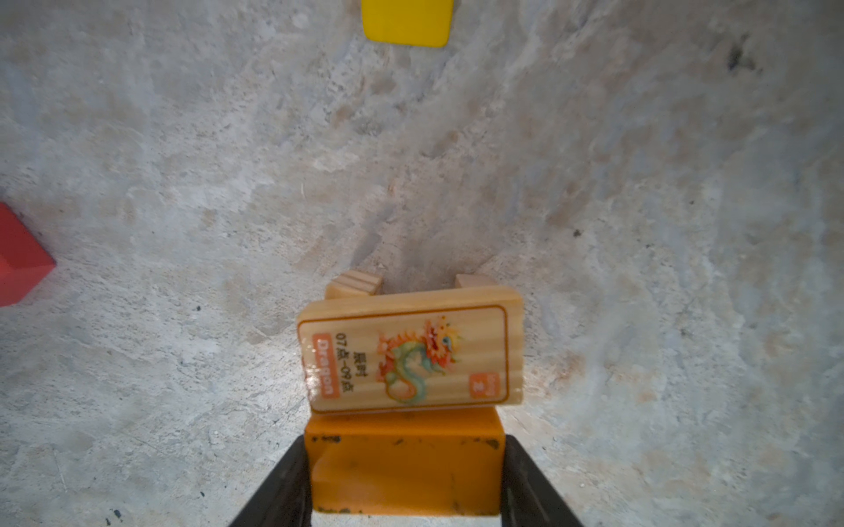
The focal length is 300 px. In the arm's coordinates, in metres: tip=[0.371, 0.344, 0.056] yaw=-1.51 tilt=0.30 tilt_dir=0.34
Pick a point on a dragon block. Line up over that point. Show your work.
Dragon block: pixel (408, 355)
Where the gripper would land: (402, 453)
Gap right in the image ≈ 0.002 m
Gap up in the image ≈ 0.035 m
Image right, in the arm's axes = (cos(yaw), sin(yaw)) = (cos(-1.51), sin(-1.51)) = (0.061, -0.998)
Image up, in the arm's axes = (-sin(yaw), cos(yaw)) = (0.998, 0.061)
Move = gap right × image right + gap up × image up = 0.002 × (0.061, -0.998) + 0.035 × (0.998, 0.061) = (0.035, 0.000) m
New position = tip + move = (0.371, 0.344) + (0.035, 0.000) = (0.406, 0.344) m
Length of the move = √(0.035² + 0.000²) = 0.035 m
Already lined up (within 0.02 m)? 0.035 ≥ 0.02, so no
